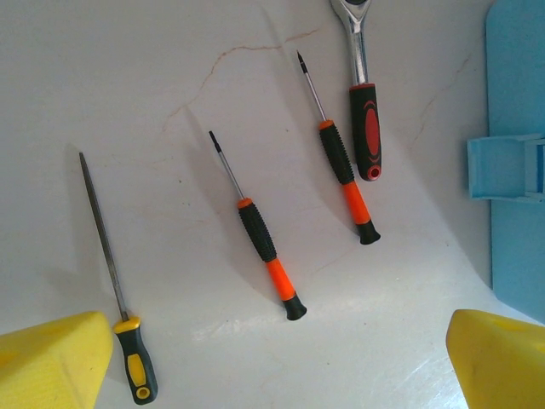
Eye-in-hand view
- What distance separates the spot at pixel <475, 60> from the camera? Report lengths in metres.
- 0.258 metres
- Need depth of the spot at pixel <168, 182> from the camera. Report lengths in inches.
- 8.6 inches
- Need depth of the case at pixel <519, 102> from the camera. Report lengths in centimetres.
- 23.3 centimetres
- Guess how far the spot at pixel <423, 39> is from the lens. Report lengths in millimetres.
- 246 millimetres
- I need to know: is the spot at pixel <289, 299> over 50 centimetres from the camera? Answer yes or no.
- no
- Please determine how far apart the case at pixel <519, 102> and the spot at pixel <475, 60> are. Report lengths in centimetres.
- 5.0 centimetres
